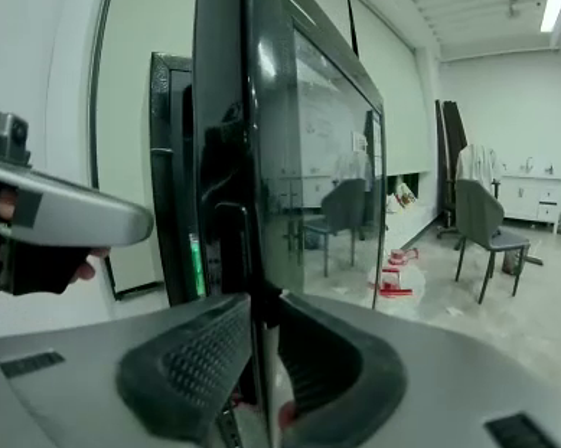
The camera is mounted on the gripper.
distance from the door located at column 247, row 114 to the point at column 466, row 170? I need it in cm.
321.7cm
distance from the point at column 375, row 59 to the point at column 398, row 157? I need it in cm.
105.2cm
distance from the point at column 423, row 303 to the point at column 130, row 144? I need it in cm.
191.3cm
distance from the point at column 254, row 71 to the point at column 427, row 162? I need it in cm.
355.3cm
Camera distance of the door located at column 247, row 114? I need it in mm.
87mm
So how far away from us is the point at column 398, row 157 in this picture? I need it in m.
2.151m
